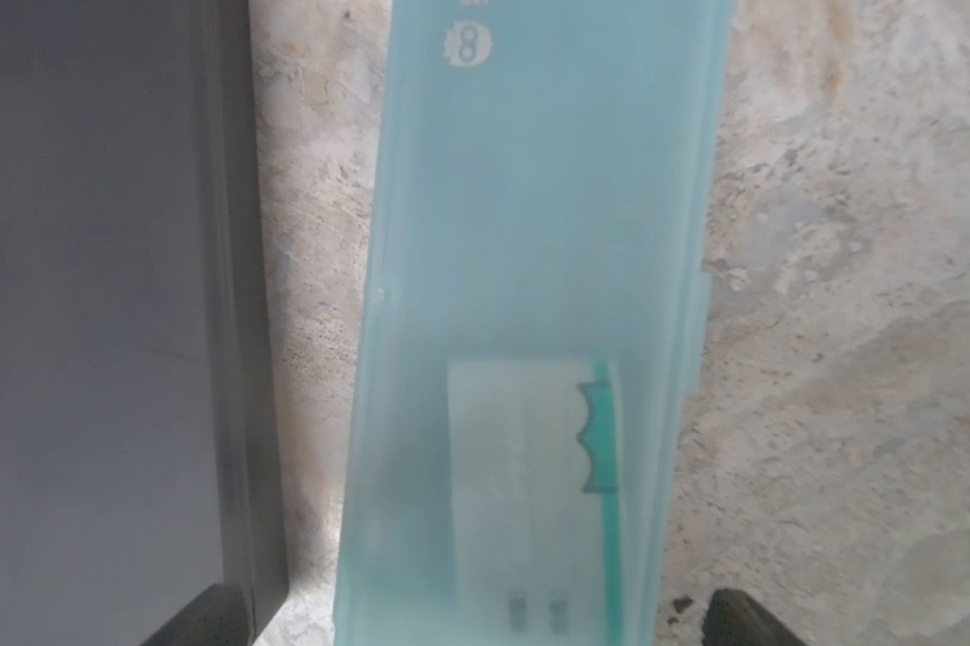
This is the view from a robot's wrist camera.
the translucent light-blue rounded pencil case at x=543, y=213 less than 14 cm from the end effector fingertips
yes
